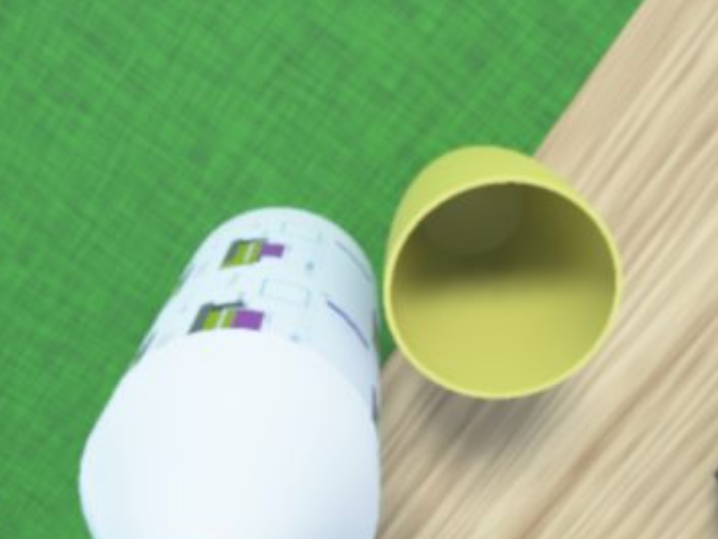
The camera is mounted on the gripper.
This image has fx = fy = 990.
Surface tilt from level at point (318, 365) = 90 deg
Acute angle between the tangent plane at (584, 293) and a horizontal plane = 87 deg
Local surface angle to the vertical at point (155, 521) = 27 deg
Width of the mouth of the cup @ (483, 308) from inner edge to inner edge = 5 cm
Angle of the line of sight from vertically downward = 18 deg
